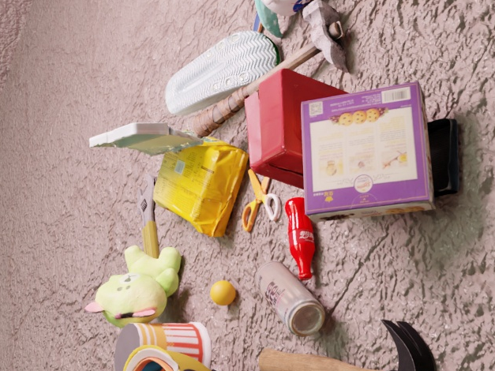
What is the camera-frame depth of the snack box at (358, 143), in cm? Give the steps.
Opposite edges: (369, 90), (368, 216)
True size across the view ~ 14.6 cm
Size in the image = sqrt((369 - 368)**2 + (216 - 90)**2) = 126 px
Focal length ~ 720 px
Distance from the camera = focal length * true size / size in the image = 720 * 14.6 / 126 = 83.4 cm
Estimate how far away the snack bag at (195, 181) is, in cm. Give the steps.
Opposite edges: (227, 142), (197, 230)
True size across the view ~ 16.4 cm
Size in the image = sqrt((227 - 197)**2 + (230 - 142)**2) = 93 px
Distance from the camera = focal length * true size / size in the image = 720 * 16.4 / 93 = 127.0 cm
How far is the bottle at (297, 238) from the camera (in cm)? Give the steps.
Opposite edges: (296, 196), (306, 280)
True size across the view ~ 11.8 cm
Size in the image = sqrt((306 - 296)**2 + (280 - 196)**2) = 85 px
Distance from the camera = focal length * true size / size in the image = 720 * 11.8 / 85 = 100.0 cm
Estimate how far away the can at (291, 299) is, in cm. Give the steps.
Opposite edges: (261, 266), (317, 331)
True size across the view ~ 11.7 cm
Size in the image = sqrt((317 - 261)**2 + (331 - 266)**2) = 86 px
Distance from the camera = focal length * true size / size in the image = 720 * 11.7 / 86 = 98.0 cm
